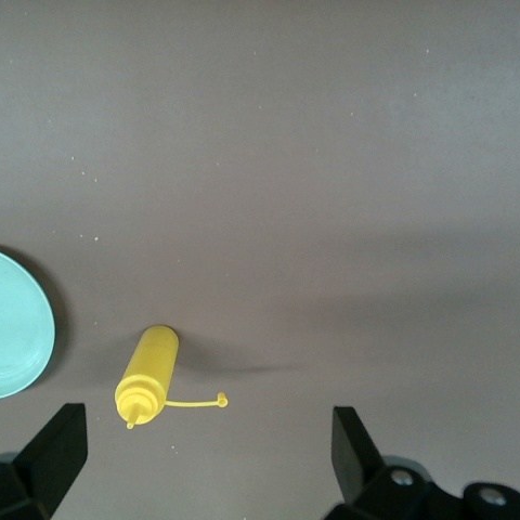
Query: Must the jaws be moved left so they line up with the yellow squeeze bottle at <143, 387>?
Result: yes
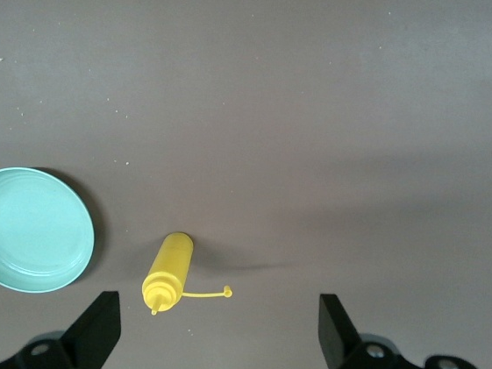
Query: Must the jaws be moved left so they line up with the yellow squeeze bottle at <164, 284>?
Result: yes
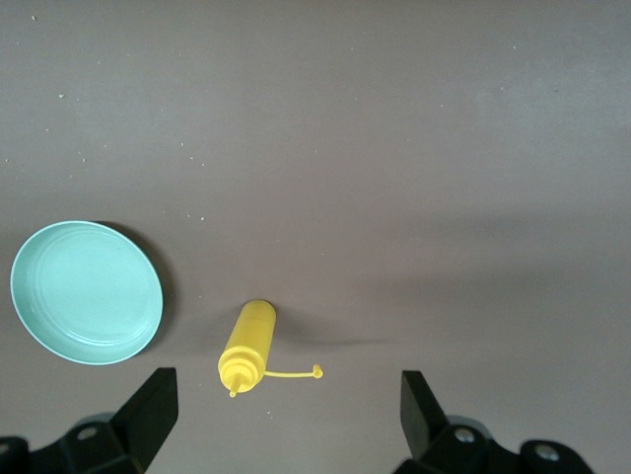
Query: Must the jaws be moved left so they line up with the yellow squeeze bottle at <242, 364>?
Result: yes
